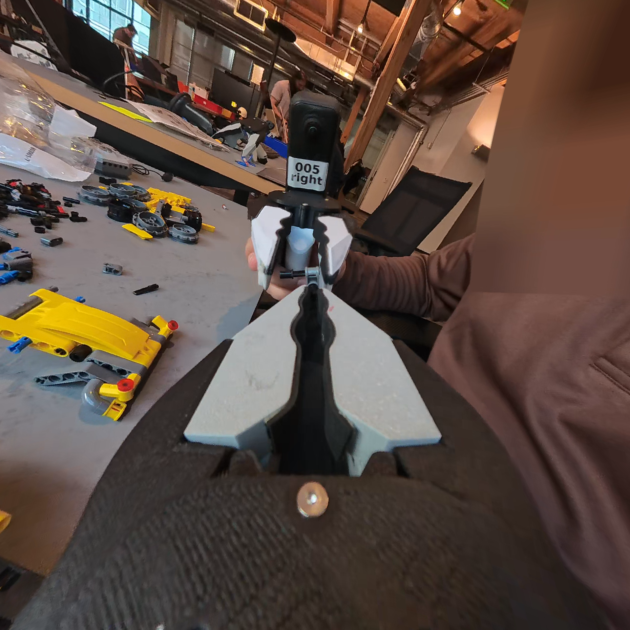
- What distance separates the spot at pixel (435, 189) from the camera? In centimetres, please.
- Around 115.8 cm.
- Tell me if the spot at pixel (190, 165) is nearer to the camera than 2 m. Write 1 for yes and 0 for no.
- 1
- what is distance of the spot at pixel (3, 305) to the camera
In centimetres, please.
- Around 18.5 cm.
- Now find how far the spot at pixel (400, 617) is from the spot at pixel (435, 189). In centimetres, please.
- Around 136.7 cm.
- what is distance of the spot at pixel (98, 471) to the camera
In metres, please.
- Around 0.132 m.
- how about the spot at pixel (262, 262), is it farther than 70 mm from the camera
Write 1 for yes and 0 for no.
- 1
